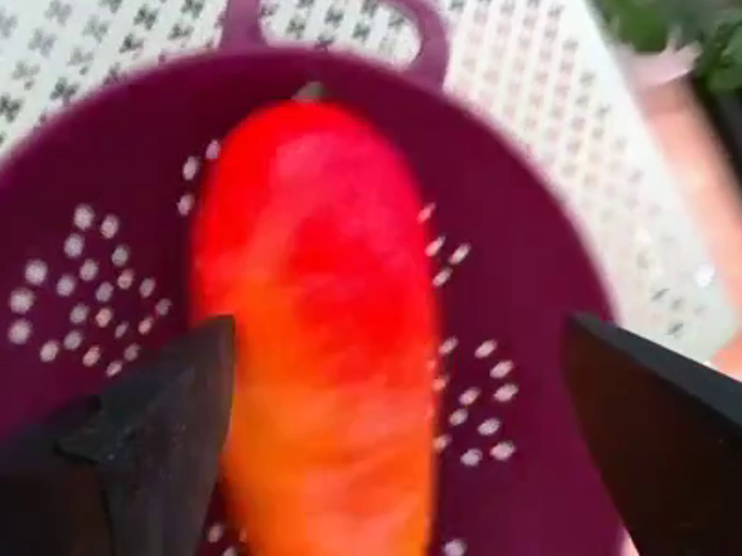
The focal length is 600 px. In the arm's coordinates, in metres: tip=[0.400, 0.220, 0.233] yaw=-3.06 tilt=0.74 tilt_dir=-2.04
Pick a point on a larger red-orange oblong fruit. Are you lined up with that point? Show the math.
Larger red-orange oblong fruit: at (313, 308)
Spot straight below the gripper: (362, 339)
Offset right in the image ≈ -0.011 m
Offset up in the image ≈ 0.005 m
Image right, in the arm's axes = (cos(yaw), sin(yaw)) = (cos(-3.06), sin(-3.06)) = (-0.997, -0.082)
Image up, in the arm's axes = (-sin(yaw), cos(yaw)) = (0.082, -0.997)
Move = offset right × image right + offset up × image up = -0.011 × (-0.997, -0.082) + 0.005 × (0.082, -0.997) = (0.011, -0.004) m
Target = tip + move = (0.400, 0.220) + (0.011, -0.004) = (0.411, 0.216) m
Distance to move = √(0.011² + (-0.004)²) = 0.012 m
Lined up (within 0.02 m)? 0.012 < 0.02, so yes
